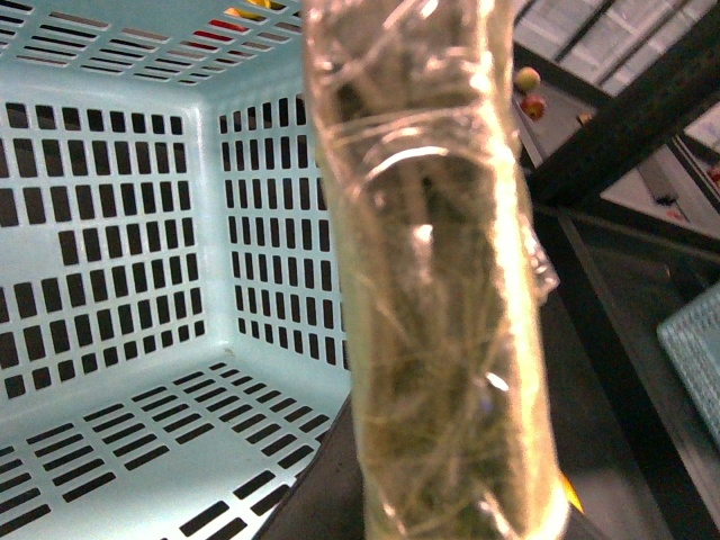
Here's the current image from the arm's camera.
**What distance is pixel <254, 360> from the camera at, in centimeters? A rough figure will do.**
~33 centimeters

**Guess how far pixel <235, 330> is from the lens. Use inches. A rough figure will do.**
~14 inches

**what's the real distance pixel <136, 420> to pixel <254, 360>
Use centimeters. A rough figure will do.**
~9 centimeters

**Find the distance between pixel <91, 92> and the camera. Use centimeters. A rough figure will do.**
~26 centimeters

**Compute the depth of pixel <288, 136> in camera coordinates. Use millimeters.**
~286 millimeters

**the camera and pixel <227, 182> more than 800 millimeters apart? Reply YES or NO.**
NO

